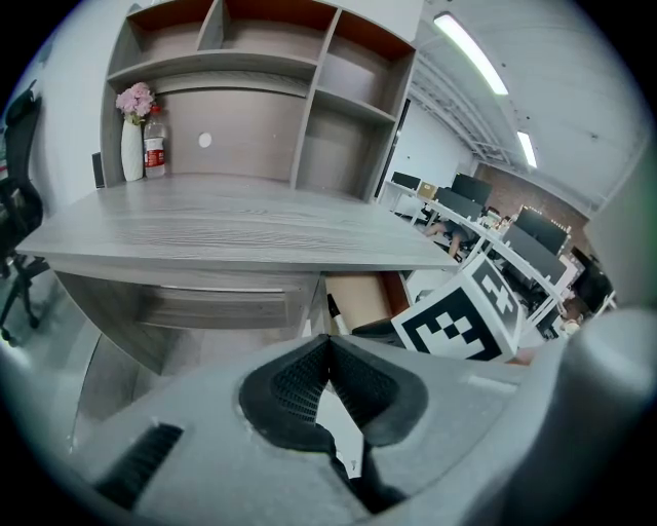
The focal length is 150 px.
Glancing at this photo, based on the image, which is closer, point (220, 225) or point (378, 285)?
point (220, 225)

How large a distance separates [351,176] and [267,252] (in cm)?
51.9

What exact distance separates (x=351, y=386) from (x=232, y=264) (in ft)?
0.458

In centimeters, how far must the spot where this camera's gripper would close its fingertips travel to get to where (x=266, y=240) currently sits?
12.8

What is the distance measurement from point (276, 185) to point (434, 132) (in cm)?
473.7

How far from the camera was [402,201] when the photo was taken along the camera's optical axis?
11.526 ft

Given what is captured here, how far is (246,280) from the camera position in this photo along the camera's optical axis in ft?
0.660

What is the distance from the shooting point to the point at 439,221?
8.354 feet

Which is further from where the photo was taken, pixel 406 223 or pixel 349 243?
pixel 406 223

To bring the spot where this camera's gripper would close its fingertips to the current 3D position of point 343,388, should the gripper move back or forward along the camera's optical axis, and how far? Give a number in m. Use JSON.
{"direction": "back", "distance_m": 0.025}

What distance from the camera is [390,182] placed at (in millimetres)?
3025

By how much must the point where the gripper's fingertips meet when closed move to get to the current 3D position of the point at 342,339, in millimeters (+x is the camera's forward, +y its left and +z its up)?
(-10, -1, -1)

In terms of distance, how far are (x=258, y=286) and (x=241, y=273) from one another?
0.110 ft

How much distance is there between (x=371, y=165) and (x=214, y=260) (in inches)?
21.08

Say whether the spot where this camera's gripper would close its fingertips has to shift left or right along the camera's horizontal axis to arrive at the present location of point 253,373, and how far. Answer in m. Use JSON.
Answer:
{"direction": "left", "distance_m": 0.041}

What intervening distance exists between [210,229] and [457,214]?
260.2cm

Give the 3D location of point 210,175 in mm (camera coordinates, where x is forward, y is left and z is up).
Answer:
(378, 371, 269)

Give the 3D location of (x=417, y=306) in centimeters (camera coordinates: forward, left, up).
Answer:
(9.9, -6.2, -3.3)

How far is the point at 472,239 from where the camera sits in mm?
2000

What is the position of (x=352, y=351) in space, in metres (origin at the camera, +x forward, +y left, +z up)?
(0.081, -0.013, -0.052)

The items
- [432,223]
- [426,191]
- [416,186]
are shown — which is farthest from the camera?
[432,223]

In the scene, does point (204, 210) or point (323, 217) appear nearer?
point (204, 210)

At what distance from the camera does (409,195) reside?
9.173ft

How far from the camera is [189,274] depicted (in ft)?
0.518

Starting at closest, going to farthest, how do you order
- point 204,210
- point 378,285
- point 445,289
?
1. point 445,289
2. point 204,210
3. point 378,285

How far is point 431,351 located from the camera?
0.288 ft

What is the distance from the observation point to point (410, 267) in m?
0.220
